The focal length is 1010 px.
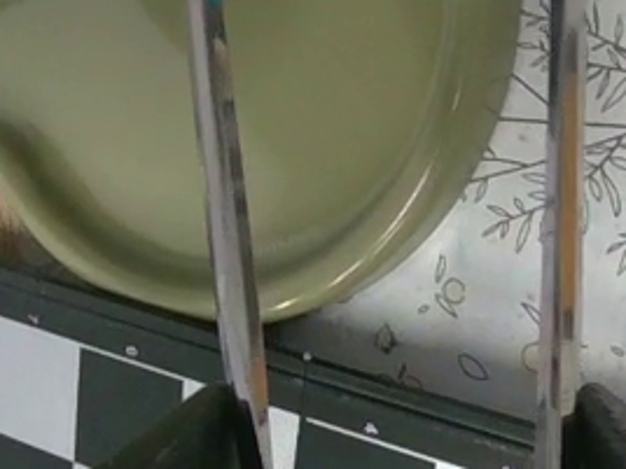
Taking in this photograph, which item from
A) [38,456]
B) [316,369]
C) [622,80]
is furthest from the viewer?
[38,456]

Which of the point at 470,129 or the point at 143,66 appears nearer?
the point at 470,129

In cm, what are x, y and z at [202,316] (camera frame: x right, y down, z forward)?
(-2.8, 2.1, 26.6)

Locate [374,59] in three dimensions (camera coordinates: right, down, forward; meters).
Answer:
(0.015, -0.041, 0.239)

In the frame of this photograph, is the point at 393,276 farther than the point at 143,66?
No

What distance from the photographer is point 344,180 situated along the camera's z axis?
0.803 ft

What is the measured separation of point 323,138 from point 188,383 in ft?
0.242

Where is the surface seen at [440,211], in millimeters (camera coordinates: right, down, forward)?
(31, -6, 241)

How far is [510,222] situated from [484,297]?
20 millimetres

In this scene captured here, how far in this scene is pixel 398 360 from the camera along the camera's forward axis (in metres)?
0.257

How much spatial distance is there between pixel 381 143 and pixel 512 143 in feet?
0.101

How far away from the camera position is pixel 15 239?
0.317 meters

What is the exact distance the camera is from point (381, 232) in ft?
0.790

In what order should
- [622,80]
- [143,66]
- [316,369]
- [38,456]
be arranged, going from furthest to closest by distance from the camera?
1. [38,456]
2. [143,66]
3. [316,369]
4. [622,80]

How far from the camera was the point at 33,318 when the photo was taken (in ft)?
0.954

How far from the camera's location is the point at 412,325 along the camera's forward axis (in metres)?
0.254

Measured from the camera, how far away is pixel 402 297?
254 mm

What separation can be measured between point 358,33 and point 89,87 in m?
0.084

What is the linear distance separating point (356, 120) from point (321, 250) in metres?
0.033

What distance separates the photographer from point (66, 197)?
290 millimetres

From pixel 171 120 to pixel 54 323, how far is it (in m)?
0.066

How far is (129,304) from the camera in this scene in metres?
0.275
